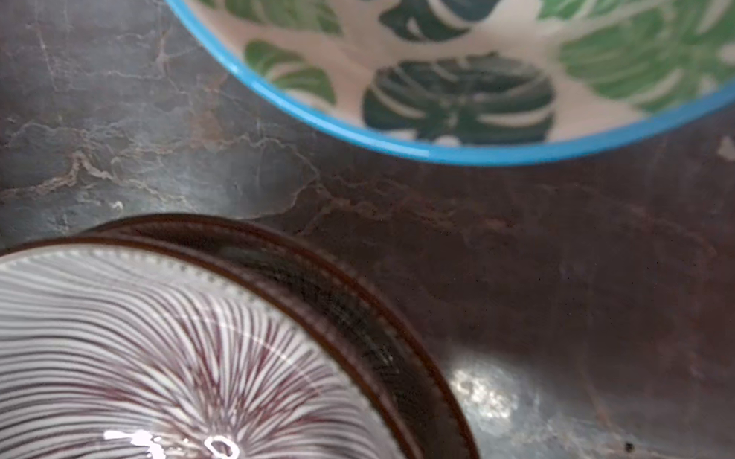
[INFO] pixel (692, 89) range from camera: 6.7 centimetres
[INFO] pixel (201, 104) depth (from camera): 14.7 centimetres
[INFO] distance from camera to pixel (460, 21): 10.8 centimetres
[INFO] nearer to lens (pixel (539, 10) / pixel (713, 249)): pixel (539, 10)
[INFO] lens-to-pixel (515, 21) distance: 10.5 centimetres
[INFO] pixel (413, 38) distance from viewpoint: 10.4 centimetres
